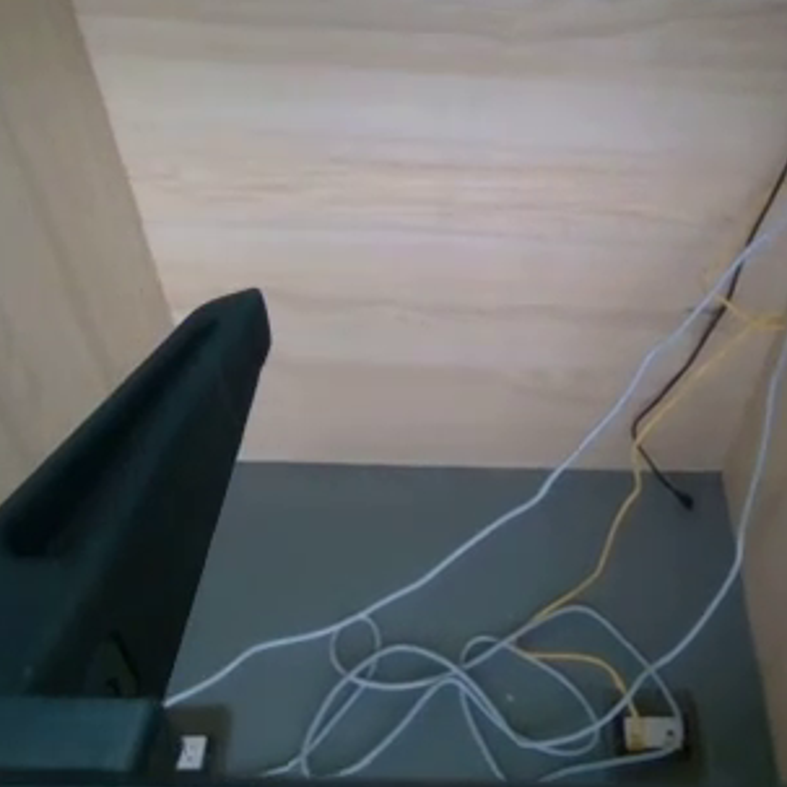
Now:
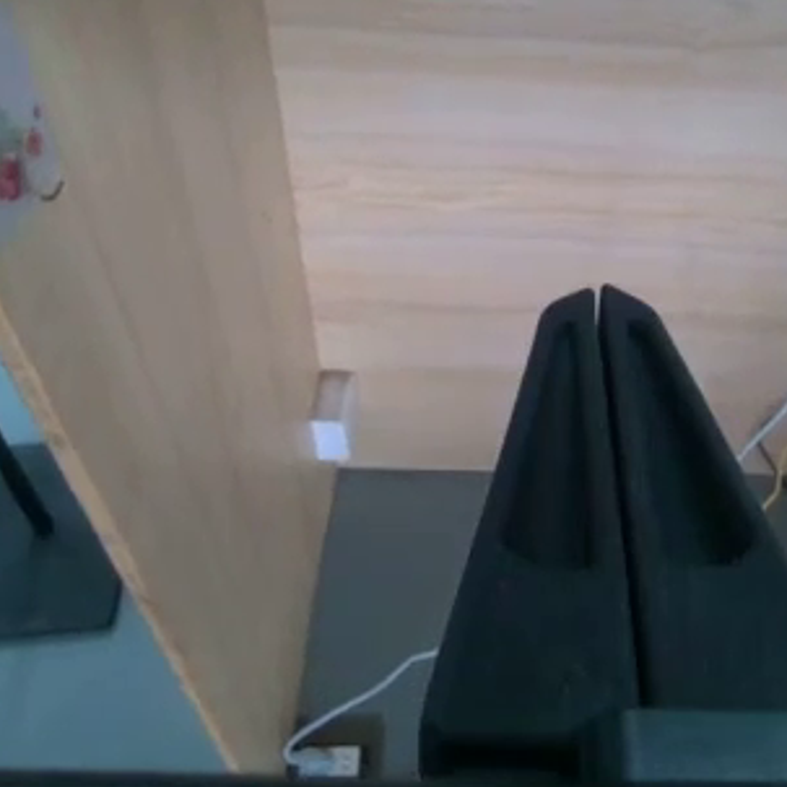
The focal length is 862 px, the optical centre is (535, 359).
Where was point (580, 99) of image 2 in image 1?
[396, 90]
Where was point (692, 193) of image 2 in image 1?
[525, 184]
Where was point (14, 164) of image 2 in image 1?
out of view
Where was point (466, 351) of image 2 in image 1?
[328, 341]
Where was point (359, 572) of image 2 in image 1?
[229, 558]
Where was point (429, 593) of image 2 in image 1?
[296, 580]
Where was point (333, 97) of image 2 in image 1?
[152, 86]
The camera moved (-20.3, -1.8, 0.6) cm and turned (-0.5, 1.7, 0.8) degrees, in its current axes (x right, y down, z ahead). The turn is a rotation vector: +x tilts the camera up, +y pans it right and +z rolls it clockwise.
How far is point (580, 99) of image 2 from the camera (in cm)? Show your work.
In image 1: (396, 90)
Lens distortion: small
Without the rotation = (396, 90) rotated by (0.5, -1.7, -0.8) degrees = (365, 82)
Disparity in x = 365 − 580 = -215 px
Pixels from centre = 365 − 535 = -170 px
Depth = (focal length × move right − pixels from centre × move ahead) ÷ disparity = (862 × (-20.3) − (-170) × 0.6) ÷ (-215) = (-17498.6 − (-102)) ÷ (-215) = -17396.6 ÷ (-215) = 80.9 cm
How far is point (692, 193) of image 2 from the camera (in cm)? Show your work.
In image 1: (525, 184)
Lens distortion: small
Without the rotation = (525, 184) rotated by (0.5, -1.7, -0.8) degrees = (497, 176)
Disparity in x = 497 − 692 = -195 px
Pixels from centre = 497 − 535 = -38 px
Depth = (focal length × move right − pixels from centre × move ahead) ÷ disparity = (862 × (-20.3) − (-38) × 0.6) ÷ (-195) = (-17498.6 − (-22.8)) ÷ (-195) = -17475.8 ÷ (-195) = 89.6 cm
